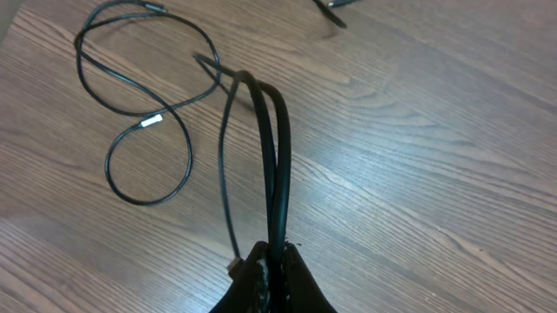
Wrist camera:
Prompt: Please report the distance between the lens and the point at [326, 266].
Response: 15.0 inches

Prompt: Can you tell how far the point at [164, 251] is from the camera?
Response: 15.4 inches

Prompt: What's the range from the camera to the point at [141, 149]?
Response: 15.4 inches

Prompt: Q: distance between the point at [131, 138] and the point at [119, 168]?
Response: 1.8 inches

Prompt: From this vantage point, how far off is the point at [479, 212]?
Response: 14.7 inches

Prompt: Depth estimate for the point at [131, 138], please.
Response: 15.5 inches

